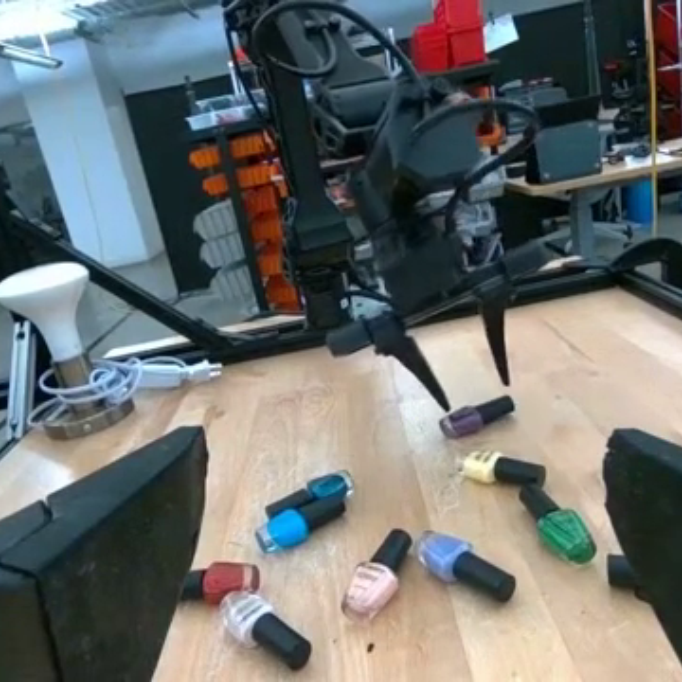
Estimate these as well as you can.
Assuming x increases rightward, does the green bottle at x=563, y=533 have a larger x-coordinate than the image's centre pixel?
yes
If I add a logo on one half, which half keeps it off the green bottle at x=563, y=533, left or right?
left
